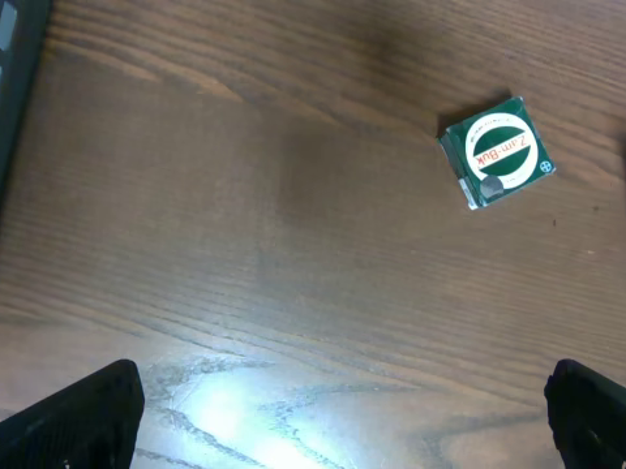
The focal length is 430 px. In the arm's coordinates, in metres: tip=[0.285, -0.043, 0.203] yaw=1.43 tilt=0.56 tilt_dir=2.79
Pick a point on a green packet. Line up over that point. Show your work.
Green packet: at (496, 151)
Where the gripper would land: (300, 308)
Offset right in the image: about 0.137 m
Offset up in the image: about 0.115 m
Image right, in the arm's axes = (cos(yaw), sin(yaw)) = (cos(1.43), sin(1.43)) = (0.140, 0.990)
Image up, in the arm's axes = (-sin(yaw), cos(yaw)) = (-0.990, 0.140)
Move = offset right * image right + offset up * image up = 0.137 * (0.140, 0.990) + 0.115 * (-0.990, 0.140) = (-0.095, 0.152) m
Goal = tip + move = (0.285, -0.043) + (-0.095, 0.152) = (0.190, 0.109) m
Length of the move = sqrt((-0.095)^2 + 0.152^2) = 0.179 m
Lined up before the move (within 0.02 m)? 0.179 >= 0.02, so no
